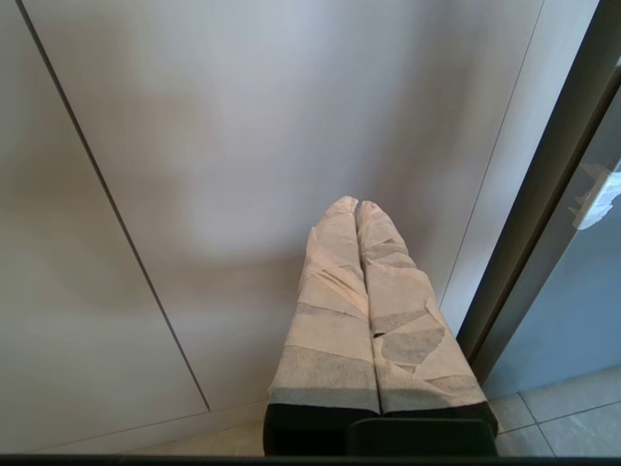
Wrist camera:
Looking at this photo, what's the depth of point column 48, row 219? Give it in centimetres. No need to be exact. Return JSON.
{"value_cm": 43}
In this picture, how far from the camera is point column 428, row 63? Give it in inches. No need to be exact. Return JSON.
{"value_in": 16}
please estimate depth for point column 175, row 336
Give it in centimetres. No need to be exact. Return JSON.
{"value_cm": 63}
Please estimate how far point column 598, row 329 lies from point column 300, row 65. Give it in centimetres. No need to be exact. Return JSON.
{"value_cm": 80}
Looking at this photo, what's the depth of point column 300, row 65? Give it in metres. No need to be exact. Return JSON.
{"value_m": 0.38}
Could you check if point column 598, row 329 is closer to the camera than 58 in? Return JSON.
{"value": true}
